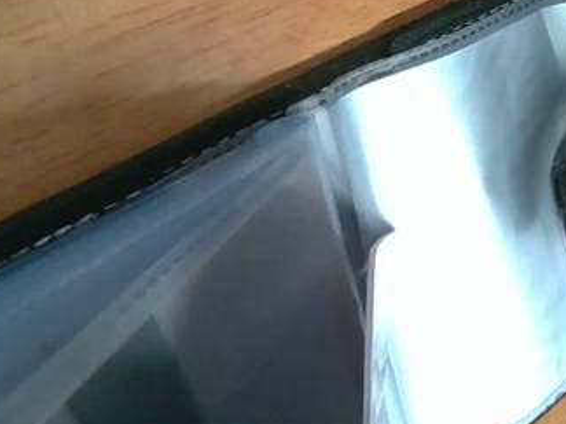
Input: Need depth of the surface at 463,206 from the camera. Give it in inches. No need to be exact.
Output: 5 inches
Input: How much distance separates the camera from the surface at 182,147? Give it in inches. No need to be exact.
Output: 4 inches
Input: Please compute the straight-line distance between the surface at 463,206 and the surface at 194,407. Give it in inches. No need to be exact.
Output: 2 inches
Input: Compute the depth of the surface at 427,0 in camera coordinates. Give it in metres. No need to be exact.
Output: 0.11 metres
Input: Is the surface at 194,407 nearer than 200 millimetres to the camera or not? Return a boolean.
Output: true
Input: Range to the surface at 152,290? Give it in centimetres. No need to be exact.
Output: 9 centimetres
